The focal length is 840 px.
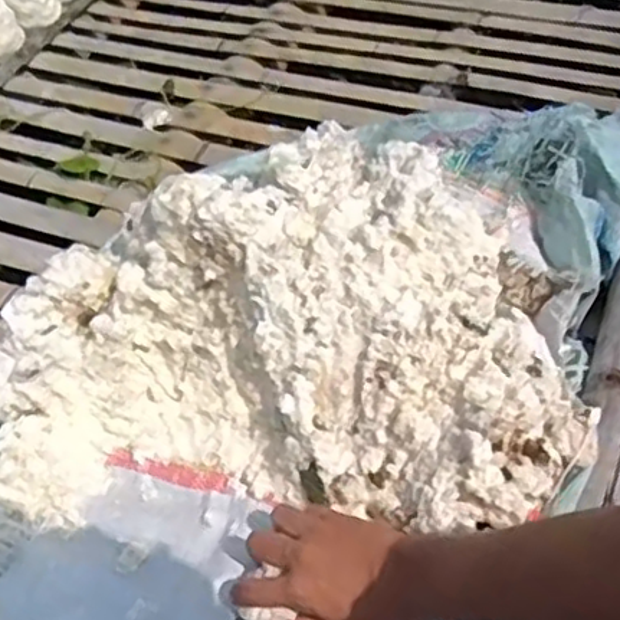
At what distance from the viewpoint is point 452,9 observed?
1.279 m

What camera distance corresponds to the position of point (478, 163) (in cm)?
93.4

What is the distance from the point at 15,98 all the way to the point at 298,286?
0.757m

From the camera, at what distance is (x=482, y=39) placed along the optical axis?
1217 millimetres

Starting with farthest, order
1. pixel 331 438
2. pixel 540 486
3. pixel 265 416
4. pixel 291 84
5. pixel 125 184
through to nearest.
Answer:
pixel 291 84 > pixel 125 184 > pixel 265 416 > pixel 331 438 > pixel 540 486

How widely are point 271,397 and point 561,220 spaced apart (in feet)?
1.066

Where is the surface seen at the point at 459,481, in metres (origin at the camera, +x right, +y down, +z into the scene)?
(0.116, 0.133, 0.645)

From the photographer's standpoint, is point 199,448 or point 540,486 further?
point 199,448

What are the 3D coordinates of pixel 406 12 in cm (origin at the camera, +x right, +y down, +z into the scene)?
(15.0, -46.1, 130.5)

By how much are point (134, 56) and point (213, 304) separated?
69.4cm

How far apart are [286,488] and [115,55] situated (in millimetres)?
868

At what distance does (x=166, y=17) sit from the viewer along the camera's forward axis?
1407 millimetres

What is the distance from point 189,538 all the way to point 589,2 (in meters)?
0.986

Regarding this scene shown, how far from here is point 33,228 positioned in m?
1.076

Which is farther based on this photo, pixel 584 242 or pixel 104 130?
pixel 104 130

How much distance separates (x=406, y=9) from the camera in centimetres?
130.8

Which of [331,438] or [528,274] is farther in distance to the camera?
[528,274]

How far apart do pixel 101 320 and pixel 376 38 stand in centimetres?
68.4

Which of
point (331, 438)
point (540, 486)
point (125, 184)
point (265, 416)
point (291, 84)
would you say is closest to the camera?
point (540, 486)

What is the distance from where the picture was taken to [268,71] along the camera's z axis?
4.090 ft

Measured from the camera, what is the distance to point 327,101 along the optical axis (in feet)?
3.780

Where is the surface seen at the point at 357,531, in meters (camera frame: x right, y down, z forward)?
(0.037, 0.171, 0.646)

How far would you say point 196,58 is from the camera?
4.227 feet
